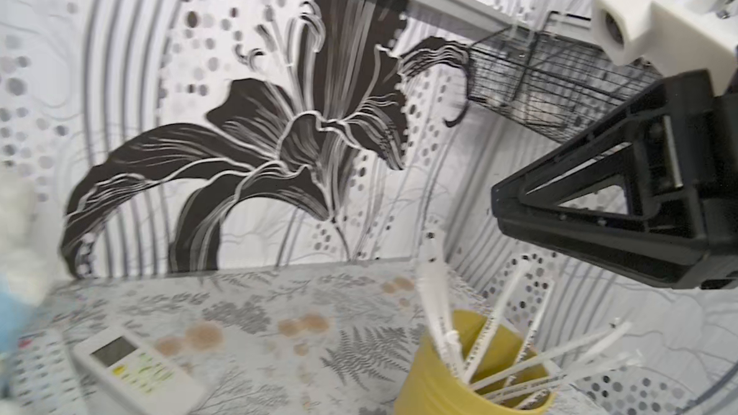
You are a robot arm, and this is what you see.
The camera is separated from the remote at (x=148, y=381) by 403 millimeters.
Along its longest axis, the remote at (x=148, y=381) measures 127 millimeters.
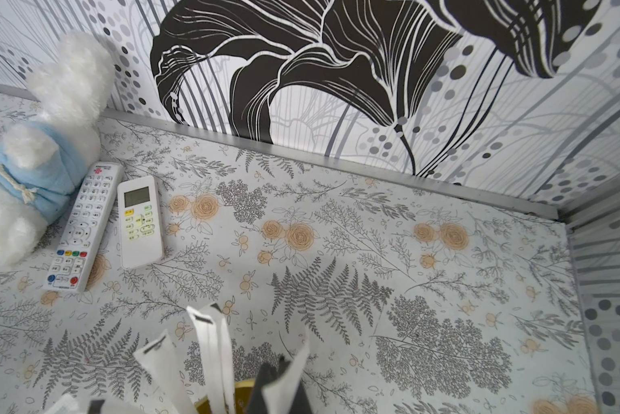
The camera is separated from the remote at (x=69, y=268) by 350 millimeters.
